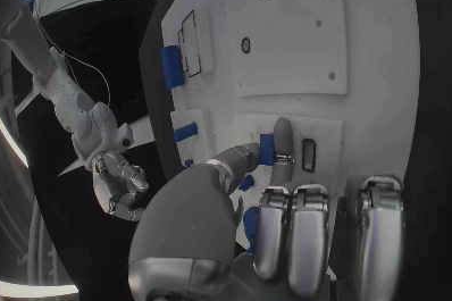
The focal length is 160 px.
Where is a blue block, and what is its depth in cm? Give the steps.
Position in the image: (172, 63)
Opposite edges: (169, 46), (174, 86)
Size in the image = √((174 - 169)² + (86 - 46)²) = 40 px
True size ≈ 5.8 cm
Depth = focal length × true size / size in the image = 160 × 5.8 / 40 = 23.2 cm
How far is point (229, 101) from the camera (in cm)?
18.5
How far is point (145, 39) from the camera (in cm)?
37.1
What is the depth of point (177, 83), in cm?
24.3
